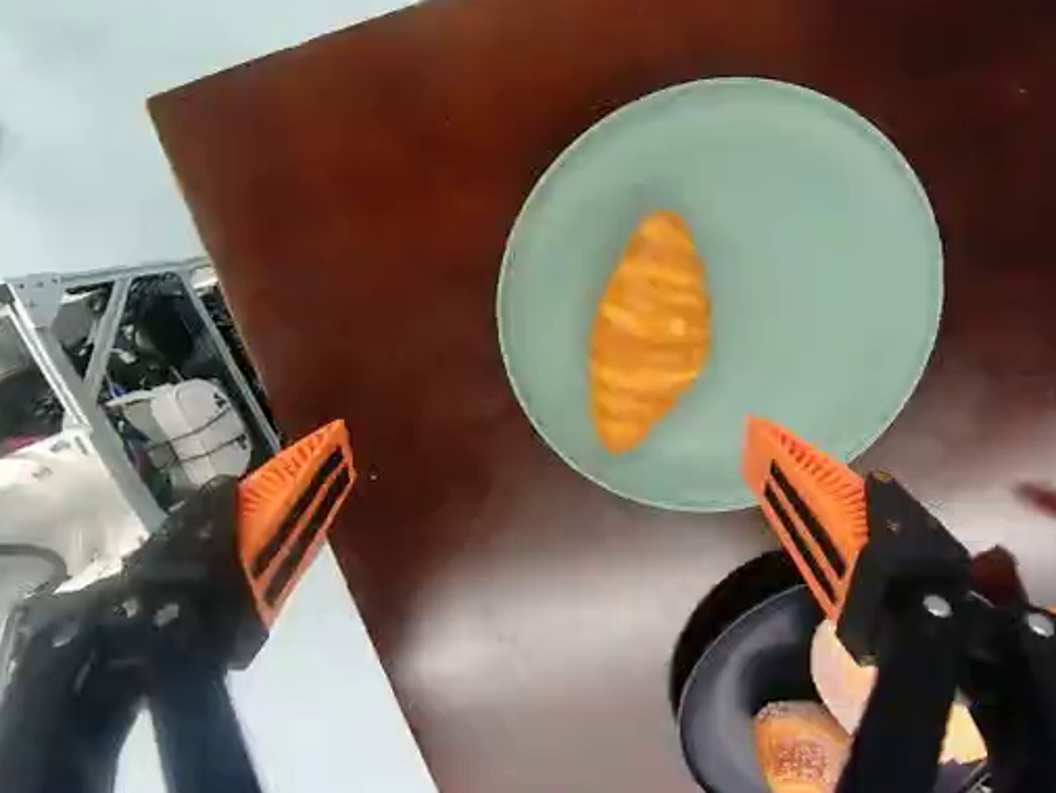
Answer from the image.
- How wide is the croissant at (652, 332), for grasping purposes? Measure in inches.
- ~2.5 inches
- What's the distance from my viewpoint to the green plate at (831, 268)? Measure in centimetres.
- ~29.3 centimetres
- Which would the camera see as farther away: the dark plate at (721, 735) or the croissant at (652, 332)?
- the dark plate
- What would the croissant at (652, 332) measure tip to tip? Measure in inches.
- ~4.9 inches
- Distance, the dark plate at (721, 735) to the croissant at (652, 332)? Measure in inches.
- ~13.4 inches
